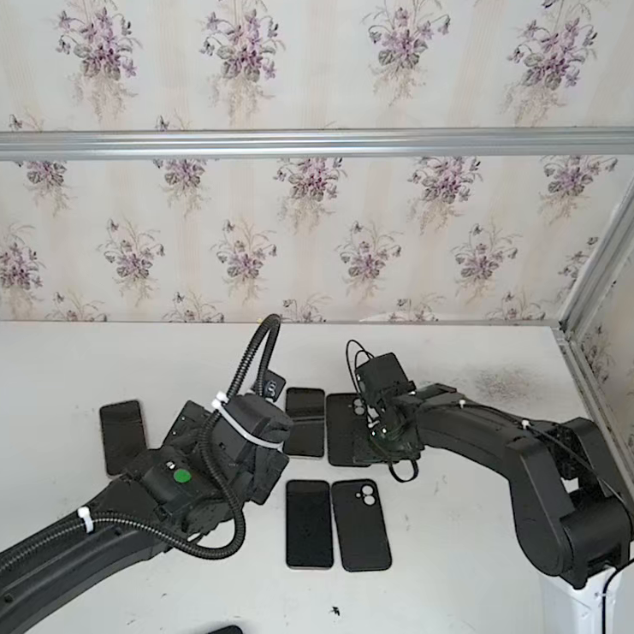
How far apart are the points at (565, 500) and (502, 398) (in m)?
0.60
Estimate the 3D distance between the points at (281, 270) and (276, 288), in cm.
4.5
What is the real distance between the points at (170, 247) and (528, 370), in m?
0.71
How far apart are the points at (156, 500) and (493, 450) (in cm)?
34.3
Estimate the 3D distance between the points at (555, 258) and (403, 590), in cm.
71.0
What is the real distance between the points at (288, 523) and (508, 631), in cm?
33.7
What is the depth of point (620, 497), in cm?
57.4
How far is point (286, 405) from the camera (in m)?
1.10
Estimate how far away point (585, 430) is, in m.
0.59
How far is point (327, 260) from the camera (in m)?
1.20
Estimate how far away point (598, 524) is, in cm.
56.1
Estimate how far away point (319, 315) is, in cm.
127.8
